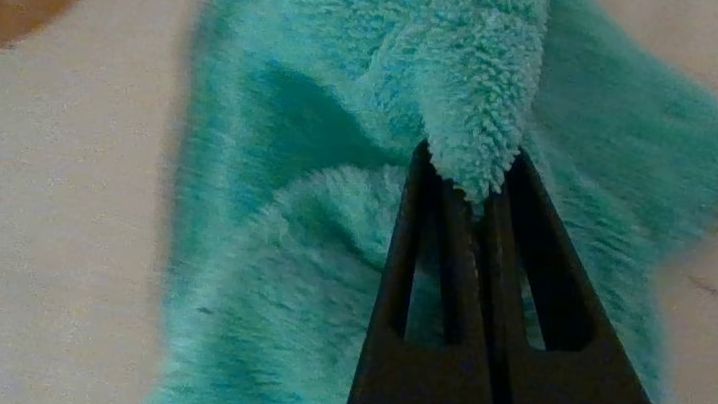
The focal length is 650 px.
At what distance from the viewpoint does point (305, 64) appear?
0.16 m

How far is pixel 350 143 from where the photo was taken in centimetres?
15.6

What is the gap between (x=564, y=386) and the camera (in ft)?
0.25

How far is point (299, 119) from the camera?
6.39 inches
